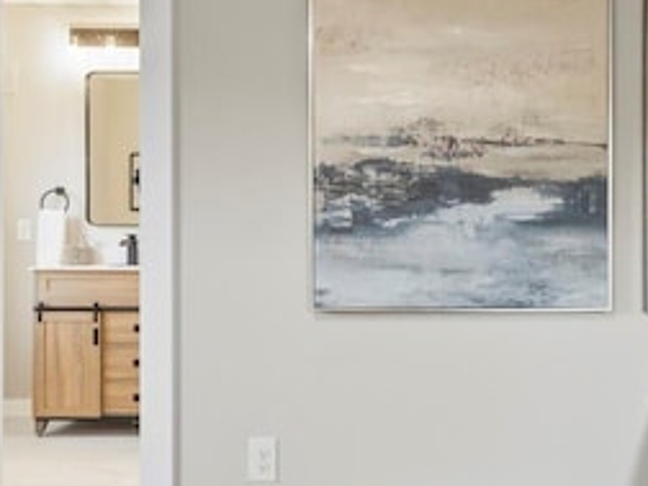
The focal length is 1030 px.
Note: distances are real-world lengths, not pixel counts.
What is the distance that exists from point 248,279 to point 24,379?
383 cm

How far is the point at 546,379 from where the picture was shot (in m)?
2.83

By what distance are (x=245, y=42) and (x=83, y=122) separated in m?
3.65

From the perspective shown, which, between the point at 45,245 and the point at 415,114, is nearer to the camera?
the point at 415,114

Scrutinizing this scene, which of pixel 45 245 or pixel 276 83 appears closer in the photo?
pixel 276 83

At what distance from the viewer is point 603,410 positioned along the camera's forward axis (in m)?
2.83

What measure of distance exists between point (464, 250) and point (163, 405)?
92cm

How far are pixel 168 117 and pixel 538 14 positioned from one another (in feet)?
3.43

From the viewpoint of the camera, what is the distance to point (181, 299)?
9.26ft

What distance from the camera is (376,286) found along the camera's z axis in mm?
2818

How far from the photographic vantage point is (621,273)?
2.84 m

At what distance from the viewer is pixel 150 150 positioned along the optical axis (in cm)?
280

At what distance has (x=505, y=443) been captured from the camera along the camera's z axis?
2.82m

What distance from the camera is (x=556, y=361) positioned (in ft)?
9.29

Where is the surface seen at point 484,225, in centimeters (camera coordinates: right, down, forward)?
(44, -5, 281)

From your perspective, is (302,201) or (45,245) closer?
(302,201)

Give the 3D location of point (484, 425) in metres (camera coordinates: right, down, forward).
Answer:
(0.44, 0.50, 2.83)

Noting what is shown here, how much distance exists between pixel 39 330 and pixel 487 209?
343 centimetres

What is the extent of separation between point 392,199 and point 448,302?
322mm

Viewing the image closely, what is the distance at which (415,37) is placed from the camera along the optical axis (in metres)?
2.82

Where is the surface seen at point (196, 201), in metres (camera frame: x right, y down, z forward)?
(-0.35, -0.11, 2.83)
